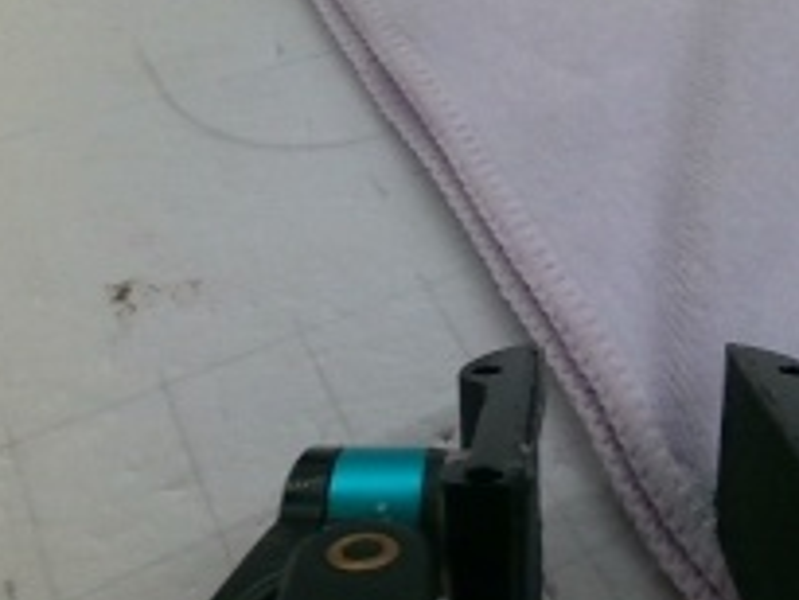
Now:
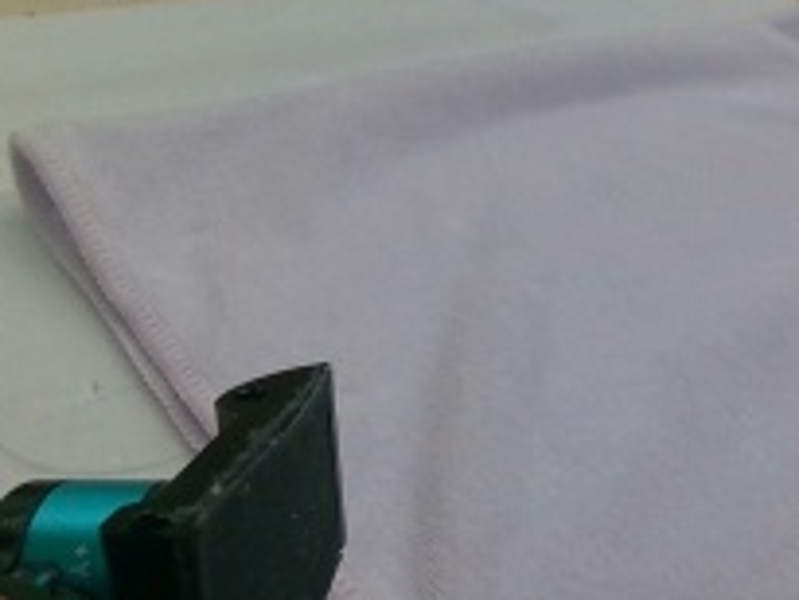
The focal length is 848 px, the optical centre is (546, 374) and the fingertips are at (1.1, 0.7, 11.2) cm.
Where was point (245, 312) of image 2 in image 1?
out of view
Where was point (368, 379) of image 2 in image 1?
[603, 59]
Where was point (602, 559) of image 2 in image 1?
out of view
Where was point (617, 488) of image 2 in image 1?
out of view
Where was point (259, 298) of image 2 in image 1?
out of view
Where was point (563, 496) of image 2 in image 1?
out of view
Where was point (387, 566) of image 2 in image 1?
[624, 280]
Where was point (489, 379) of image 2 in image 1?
[756, 71]
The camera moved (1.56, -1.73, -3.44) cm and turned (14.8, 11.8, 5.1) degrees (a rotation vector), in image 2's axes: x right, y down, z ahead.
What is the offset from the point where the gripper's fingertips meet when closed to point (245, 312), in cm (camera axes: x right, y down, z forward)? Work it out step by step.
Same point in image 1: out of view, so can't triangulate
Depth by eye: about 20.8 cm
Right of the camera = (x - centre x) * depth / focal length = (245 - 546) * 20.8 / 848 = -7.4 cm
Down from the camera = (y - centre y) * depth / focal length = (312 - 374) * 20.8 / 848 = -1.5 cm
Offset = (right, down, depth) - fingertips = (-7.4, -1.5, 20.8) - (1.1, 0.7, 11.2) = (-8.5, -2.2, 9.6) cm
Would closing now pinch that exact spot? no
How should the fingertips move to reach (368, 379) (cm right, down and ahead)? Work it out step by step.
Same point in image 1: (603, 59)
Lens distortion: small
Corrected for the turn = (603, 59) rotated by (-14.8, -11.8, -5.1) degrees = (411, 294)
Parallax in y = 294 - 379 = -85 px
Pixels from centre = 294 - 374 = -80 px
Depth = (focal length * move down - pixels from centre * move ahead) / parallax = (848 * (-1.73) - (-80) * (-3.44)) / (-85) = (-1467.04 - 275.2) / (-85) = -1742.24 / (-85) = 20.5 cm
Right of the camera = (x - centre x) * depth / focal length = (368 - 546) * 20.5 / 848 = -4.3 cm
Down from the camera = (y - centre y) * depth / focal length = (379 - 374) * 20.5 / 848 = 0.1 cm
Offset = (right, down, depth) - fingertips = (-4.3, 0.1, 20.5) - (1.1, 0.7, 11.2) = (-5.4, -0.6, 9.3) cm
Would closing now pinch that exact spot? no
